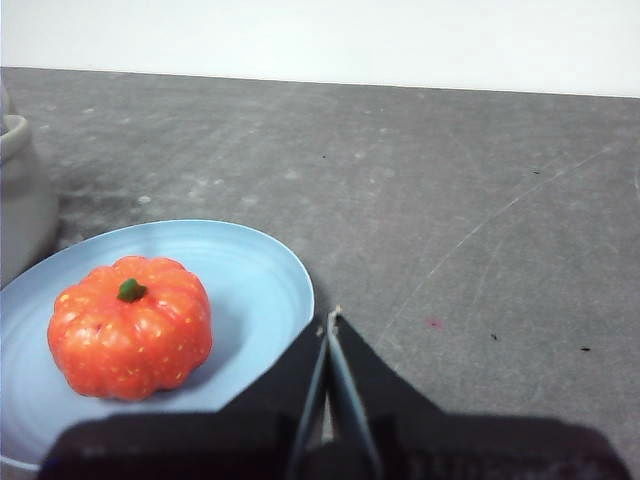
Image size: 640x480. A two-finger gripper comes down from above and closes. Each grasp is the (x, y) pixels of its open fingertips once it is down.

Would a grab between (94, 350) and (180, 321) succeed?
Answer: No

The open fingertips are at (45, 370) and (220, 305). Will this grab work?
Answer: Yes

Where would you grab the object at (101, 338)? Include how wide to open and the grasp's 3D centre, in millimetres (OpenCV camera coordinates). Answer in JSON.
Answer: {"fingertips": [[44, 361], [215, 297]], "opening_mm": 90, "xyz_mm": [-105, 48, 247]}

